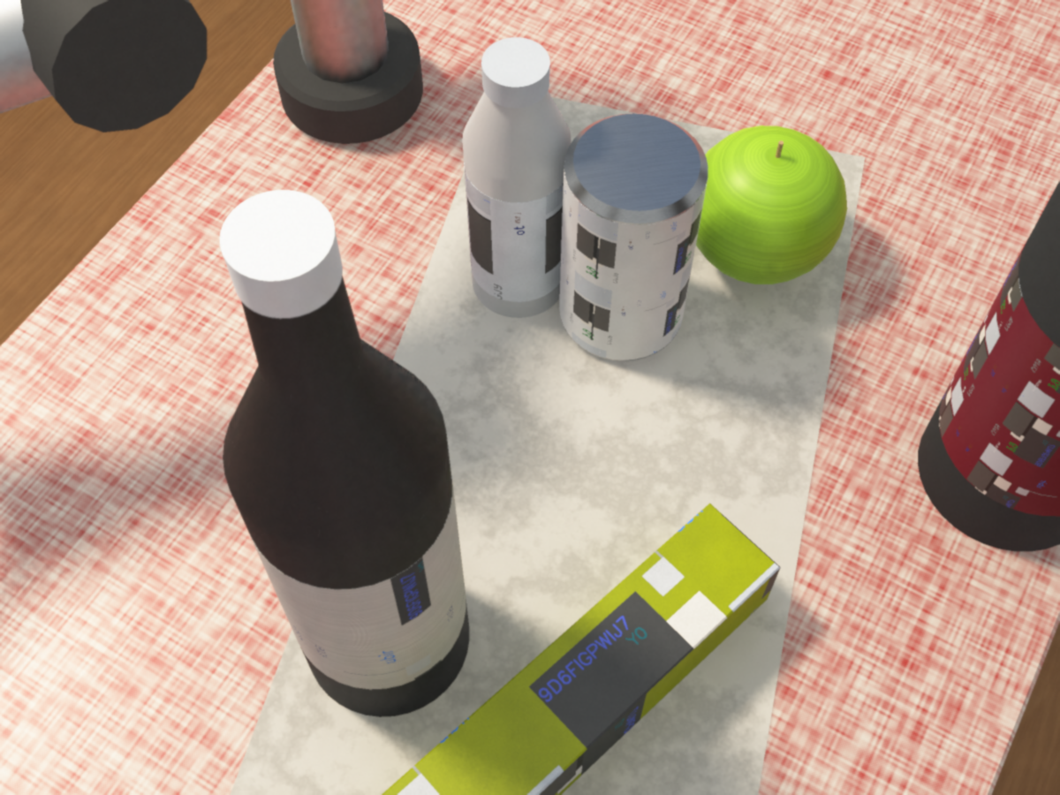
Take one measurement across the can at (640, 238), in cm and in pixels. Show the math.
True size ~ 6.3 cm
Edge pixels: (562, 225), (694, 248)
Apparent size = sqrt((694 - 562)**2 + (248 - 225)**2) = 134 px
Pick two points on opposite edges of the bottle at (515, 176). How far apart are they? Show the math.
True size ~ 4.7 cm
Edge pixels: (464, 173), (563, 180)
Apparent size = sqrt((563 - 464)**2 + (180 - 173)**2) = 99 px
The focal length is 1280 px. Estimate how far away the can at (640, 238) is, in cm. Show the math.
Depth = focal length * true size / apparent size = 1280 * 6.3 / 134 = 60.2 cm
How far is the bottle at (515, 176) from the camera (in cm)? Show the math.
Depth = focal length * true size / apparent size = 1280 * 4.7 / 99 = 60.8 cm
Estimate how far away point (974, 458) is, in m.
0.577
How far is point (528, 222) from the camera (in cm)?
61.6
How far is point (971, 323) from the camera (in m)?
0.684
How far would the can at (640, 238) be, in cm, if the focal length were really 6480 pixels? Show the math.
Depth = focal length * true size / apparent size = 6480 * 6.3 / 134 = 304.7 cm
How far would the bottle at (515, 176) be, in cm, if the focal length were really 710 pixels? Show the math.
Depth = focal length * true size / apparent size = 710 * 4.7 / 99 = 33.7 cm
